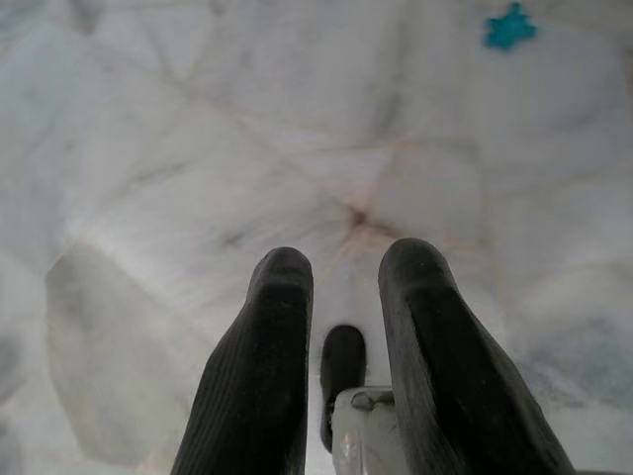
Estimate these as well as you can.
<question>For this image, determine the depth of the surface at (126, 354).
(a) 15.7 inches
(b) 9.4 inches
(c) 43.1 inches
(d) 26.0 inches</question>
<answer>(d)</answer>
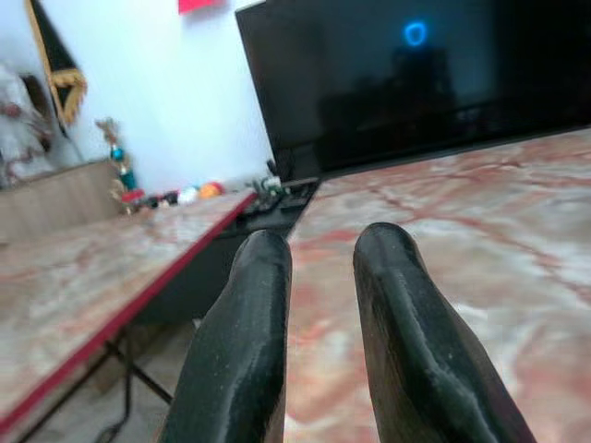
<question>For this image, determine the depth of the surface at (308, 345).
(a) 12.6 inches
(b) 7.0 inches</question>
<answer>(a)</answer>
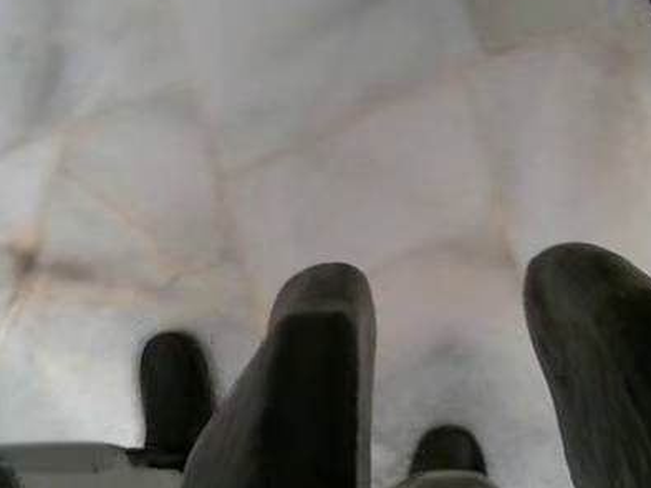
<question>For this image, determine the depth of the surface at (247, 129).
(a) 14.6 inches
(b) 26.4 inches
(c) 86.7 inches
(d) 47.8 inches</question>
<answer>(b)</answer>
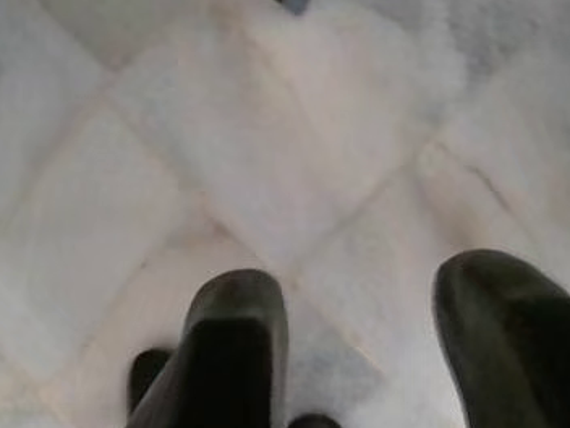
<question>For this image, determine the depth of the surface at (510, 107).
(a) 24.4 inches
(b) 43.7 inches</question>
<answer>(a)</answer>
